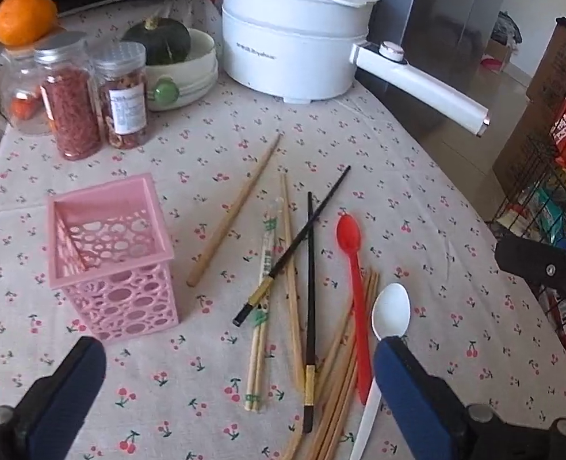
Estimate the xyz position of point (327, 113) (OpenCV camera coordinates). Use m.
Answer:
(0.067, -0.170, 0.499)

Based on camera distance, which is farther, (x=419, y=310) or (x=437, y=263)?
(x=437, y=263)

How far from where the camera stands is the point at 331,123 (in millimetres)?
485

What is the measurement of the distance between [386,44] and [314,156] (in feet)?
0.63

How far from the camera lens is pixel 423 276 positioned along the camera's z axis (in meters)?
0.34

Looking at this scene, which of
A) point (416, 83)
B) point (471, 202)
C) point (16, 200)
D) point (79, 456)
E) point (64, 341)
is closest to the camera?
point (79, 456)

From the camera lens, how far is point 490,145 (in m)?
1.21

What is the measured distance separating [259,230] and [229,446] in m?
0.20

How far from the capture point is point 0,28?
264 mm

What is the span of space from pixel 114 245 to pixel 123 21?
0.49 m

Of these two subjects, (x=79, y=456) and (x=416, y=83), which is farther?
(x=416, y=83)

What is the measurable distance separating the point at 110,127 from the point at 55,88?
0.09 metres

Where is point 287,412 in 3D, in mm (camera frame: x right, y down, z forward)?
(7, 133, 235)

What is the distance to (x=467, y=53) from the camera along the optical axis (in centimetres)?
91.5

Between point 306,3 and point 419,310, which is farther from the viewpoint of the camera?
point 306,3

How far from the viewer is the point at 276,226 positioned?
0.35m

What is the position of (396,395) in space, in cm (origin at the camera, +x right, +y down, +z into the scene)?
(3.5, 4.7, 9.2)

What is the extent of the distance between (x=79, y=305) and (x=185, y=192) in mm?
188

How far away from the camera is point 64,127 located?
12.67 inches

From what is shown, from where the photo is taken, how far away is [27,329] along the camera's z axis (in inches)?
9.08

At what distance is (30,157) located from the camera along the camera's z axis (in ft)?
1.15

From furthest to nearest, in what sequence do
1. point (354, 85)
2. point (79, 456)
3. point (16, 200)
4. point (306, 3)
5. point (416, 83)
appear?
1. point (354, 85)
2. point (416, 83)
3. point (306, 3)
4. point (16, 200)
5. point (79, 456)

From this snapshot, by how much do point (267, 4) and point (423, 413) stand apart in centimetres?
44.9
